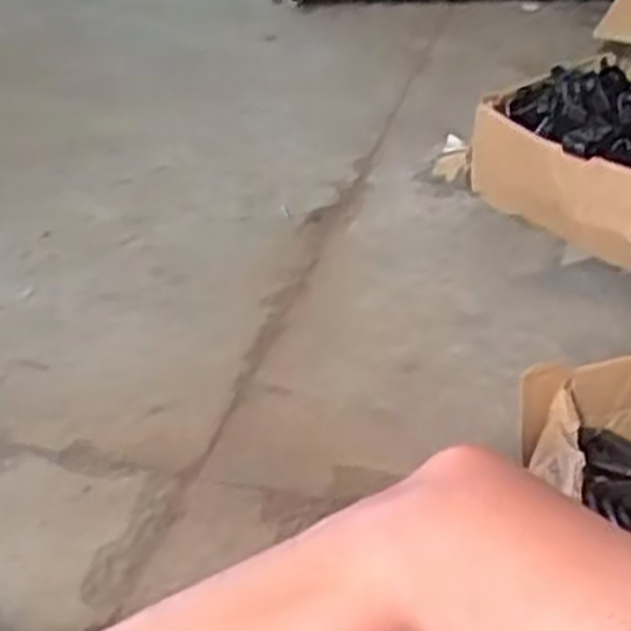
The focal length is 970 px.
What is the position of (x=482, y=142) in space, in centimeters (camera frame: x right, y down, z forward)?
(22.2, -22.9, 130.3)

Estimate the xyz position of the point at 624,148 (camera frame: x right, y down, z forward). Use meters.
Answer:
(0.381, -0.204, 1.201)

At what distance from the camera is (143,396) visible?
1063mm

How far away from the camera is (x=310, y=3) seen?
79.74 inches

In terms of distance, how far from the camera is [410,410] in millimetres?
1032

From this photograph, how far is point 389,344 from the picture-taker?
44.08 inches

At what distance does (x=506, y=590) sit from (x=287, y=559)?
0.145 metres

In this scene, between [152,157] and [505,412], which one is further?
[152,157]

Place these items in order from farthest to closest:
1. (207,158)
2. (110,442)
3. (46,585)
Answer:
(207,158)
(110,442)
(46,585)

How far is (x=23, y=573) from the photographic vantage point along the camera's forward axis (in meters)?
0.855

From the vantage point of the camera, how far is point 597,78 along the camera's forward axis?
1.342m

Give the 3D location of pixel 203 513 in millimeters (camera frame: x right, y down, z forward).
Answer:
(-105, 187, 906)

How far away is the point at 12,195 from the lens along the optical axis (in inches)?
57.28

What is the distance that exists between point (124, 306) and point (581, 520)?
0.770 metres

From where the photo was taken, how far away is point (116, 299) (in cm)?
121.6

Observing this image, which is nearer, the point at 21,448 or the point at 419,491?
the point at 419,491

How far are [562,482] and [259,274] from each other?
1.848 ft

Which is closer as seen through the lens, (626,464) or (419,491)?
(419,491)

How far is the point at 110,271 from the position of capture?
1.261m

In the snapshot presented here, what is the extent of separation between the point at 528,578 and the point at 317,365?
1.892 feet

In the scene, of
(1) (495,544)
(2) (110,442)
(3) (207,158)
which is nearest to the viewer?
(1) (495,544)

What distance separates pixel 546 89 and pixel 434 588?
3.180 feet

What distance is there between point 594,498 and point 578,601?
0.313 meters
